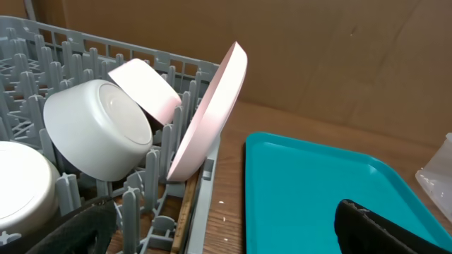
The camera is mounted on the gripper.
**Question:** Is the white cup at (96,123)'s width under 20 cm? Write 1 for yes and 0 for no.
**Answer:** 1

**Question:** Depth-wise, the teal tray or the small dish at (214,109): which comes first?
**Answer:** Going with the small dish.

